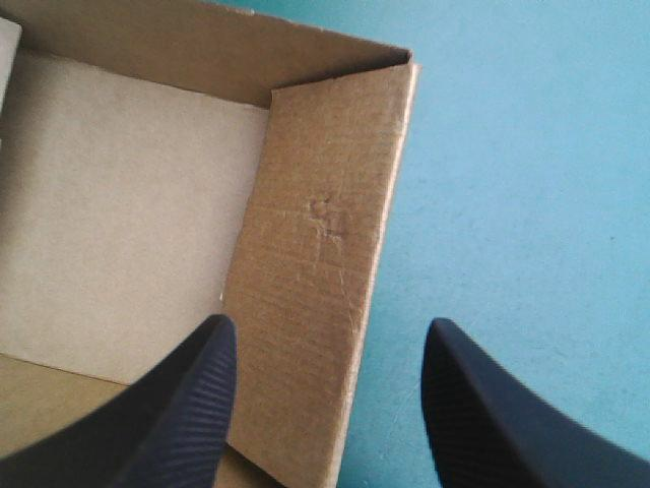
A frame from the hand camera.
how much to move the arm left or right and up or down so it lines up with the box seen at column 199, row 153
left 8 centimetres; up 0 centimetres

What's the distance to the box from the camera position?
30 centimetres

